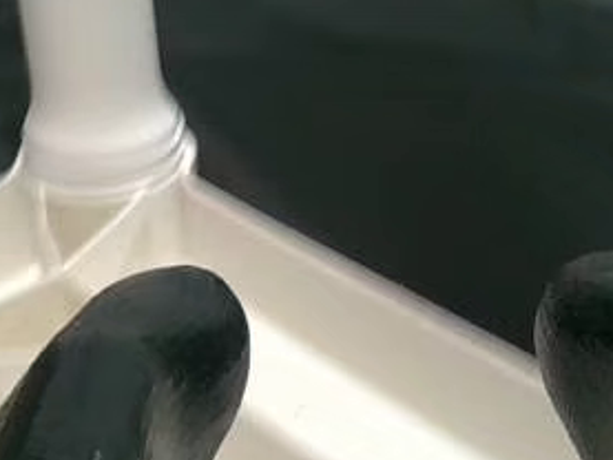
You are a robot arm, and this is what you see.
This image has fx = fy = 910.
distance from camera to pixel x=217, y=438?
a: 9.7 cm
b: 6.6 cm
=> a: 9.7 cm
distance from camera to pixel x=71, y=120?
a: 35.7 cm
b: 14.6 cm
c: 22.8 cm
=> c: 22.8 cm
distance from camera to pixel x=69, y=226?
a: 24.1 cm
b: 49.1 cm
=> a: 24.1 cm
